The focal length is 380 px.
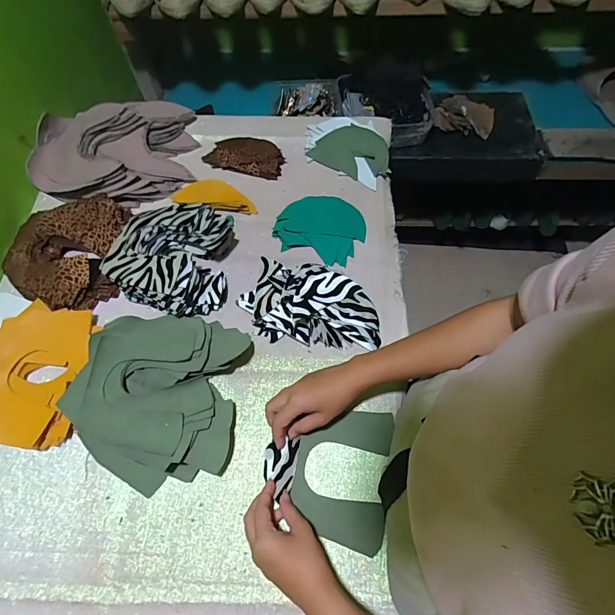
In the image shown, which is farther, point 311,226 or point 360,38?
point 360,38

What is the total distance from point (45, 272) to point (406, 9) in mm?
788

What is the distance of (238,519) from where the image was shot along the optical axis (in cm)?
45.4

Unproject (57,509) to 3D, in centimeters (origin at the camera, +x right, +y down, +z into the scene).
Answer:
(-30.2, 24.5, 46.2)

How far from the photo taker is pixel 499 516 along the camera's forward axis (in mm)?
208

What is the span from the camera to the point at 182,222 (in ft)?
1.87

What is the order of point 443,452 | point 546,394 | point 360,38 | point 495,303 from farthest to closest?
point 360,38 → point 495,303 → point 443,452 → point 546,394

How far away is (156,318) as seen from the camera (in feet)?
1.84

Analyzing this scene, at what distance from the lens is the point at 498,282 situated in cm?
145.4

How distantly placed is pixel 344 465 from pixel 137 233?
449 mm

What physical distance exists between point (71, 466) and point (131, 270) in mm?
266

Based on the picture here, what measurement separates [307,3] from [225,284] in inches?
20.75

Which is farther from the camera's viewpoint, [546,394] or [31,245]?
[31,245]

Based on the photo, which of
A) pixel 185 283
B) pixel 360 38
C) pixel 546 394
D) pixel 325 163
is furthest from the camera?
pixel 360 38

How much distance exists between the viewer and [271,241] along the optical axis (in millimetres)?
637

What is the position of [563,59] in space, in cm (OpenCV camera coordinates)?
(70.5, -68.2, 105.4)

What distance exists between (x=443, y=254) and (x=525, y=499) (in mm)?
1396

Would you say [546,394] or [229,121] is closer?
[546,394]

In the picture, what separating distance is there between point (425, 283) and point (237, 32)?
40.61 inches

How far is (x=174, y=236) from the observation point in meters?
0.59

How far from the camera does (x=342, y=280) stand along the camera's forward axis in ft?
1.78

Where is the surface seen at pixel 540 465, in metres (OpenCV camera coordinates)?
(0.124, 0.084, 0.204)

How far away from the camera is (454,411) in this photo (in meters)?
0.26
